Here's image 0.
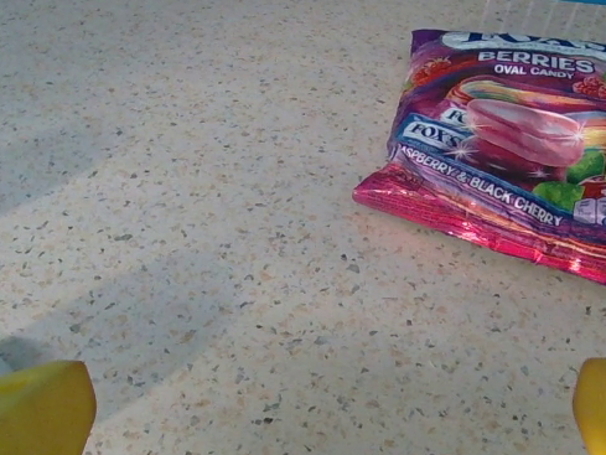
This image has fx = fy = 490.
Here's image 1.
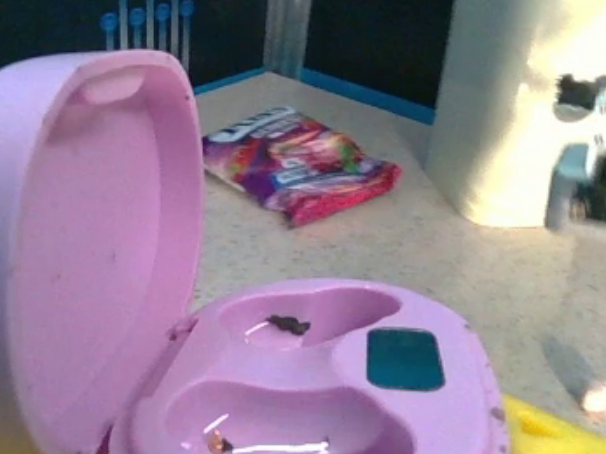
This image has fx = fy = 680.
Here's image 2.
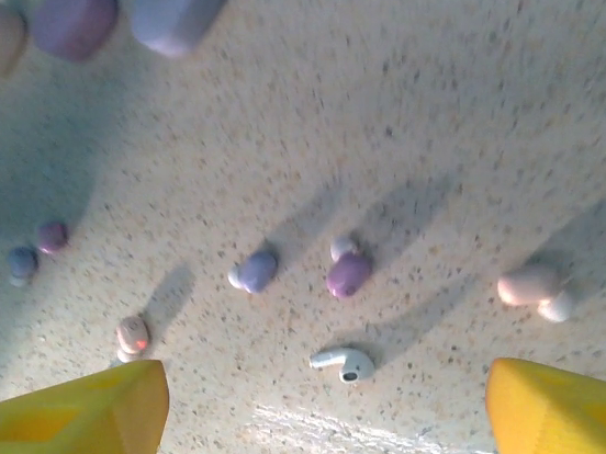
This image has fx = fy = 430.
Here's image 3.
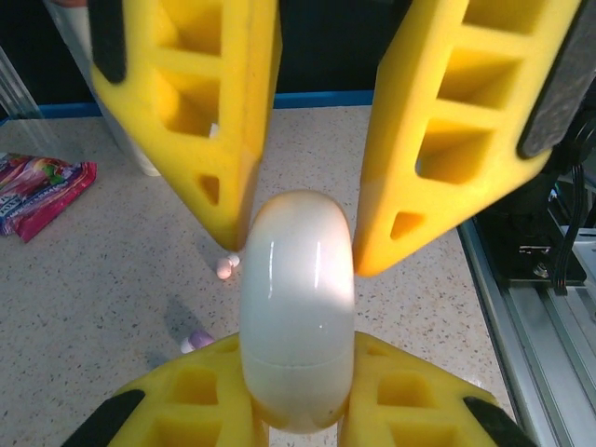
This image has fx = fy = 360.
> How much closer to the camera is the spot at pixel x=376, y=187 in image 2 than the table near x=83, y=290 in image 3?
14.3 centimeters.
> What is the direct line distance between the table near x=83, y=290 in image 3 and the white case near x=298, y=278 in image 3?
Approximately 35.4 centimeters.
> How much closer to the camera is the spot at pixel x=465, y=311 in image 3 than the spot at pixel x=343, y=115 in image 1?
45.9 centimeters.
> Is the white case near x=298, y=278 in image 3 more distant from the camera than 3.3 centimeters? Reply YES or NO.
YES.
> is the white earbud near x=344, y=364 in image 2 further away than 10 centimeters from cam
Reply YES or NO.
YES.
